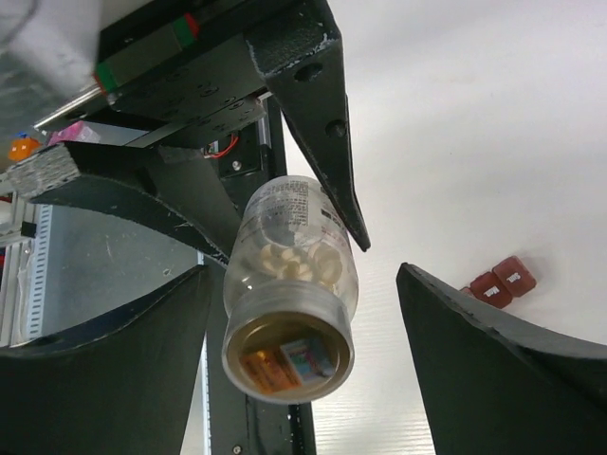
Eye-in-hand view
1. Does the point at (203, 196) lie beyond 4 inches of the camera? Write 1 for yes and 0 for no.
1
2. what is distance of the point at (508, 15) to the camera
(Unit: inches)
Roughly 19.2 inches from the viewpoint.
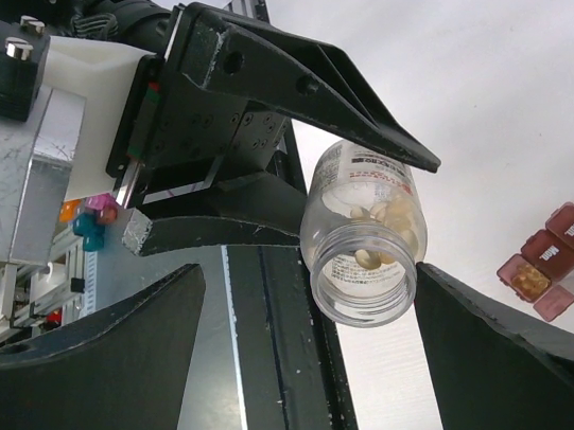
3. Does the point at (414, 6) lie beyond 32 inches of the camera? Write 1 for yes and 0 for no.
0
4. what is distance of the point at (50, 307) to the camera
(Unit: inches)
Roughly 34.0 inches from the viewpoint.
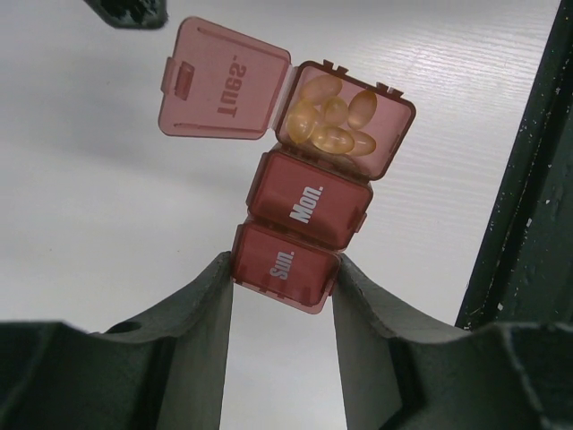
5. Does the point at (34, 318) lie beyond 9 inches of the camera? Write 1 for yes and 0 for no.
1
6. what is distance of the point at (28, 135) to the camera
(Unit: inches)
Roughly 13.5 inches from the viewpoint.
